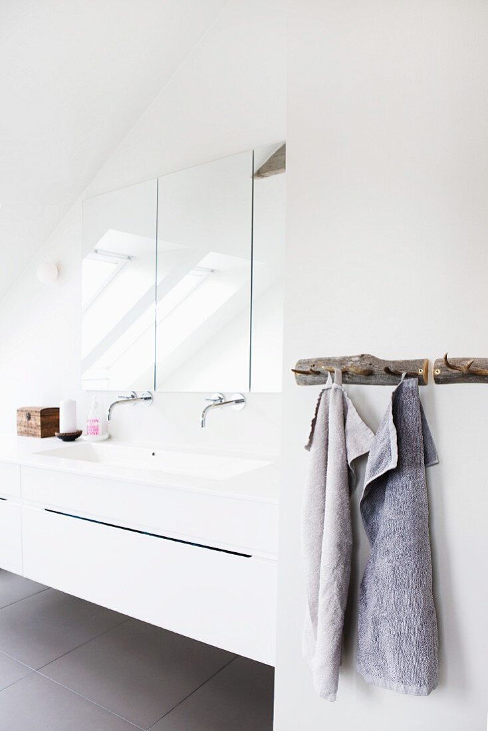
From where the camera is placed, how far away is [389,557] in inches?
44.9

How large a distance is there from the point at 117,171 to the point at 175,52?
0.56m

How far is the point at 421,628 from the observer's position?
43.3 inches

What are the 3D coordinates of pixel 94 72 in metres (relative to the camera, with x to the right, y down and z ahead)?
(-0.59, -1.15, 2.19)

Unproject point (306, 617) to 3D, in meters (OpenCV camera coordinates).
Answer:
(0.14, 0.58, 1.28)

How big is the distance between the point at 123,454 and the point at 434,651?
5.06ft

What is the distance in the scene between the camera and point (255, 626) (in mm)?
1488

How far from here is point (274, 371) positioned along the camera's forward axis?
205cm

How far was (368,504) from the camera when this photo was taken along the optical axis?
1.23 meters

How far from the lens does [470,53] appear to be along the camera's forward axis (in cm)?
114

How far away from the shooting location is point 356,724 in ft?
4.14

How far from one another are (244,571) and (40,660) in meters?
1.11

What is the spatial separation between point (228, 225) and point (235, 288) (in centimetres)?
25

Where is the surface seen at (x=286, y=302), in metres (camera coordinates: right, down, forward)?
(0.11, -0.16, 1.39)

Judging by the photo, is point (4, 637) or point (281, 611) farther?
point (4, 637)

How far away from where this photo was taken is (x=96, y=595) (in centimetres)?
185

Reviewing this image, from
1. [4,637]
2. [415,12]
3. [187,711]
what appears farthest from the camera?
[4,637]

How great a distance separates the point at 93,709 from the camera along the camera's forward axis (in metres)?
1.80

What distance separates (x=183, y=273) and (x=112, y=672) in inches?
60.3

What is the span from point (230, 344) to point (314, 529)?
1.02 meters

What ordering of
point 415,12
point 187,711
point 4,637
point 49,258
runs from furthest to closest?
point 49,258
point 4,637
point 187,711
point 415,12

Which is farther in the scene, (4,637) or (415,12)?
(4,637)

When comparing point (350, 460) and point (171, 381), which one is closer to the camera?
point (350, 460)
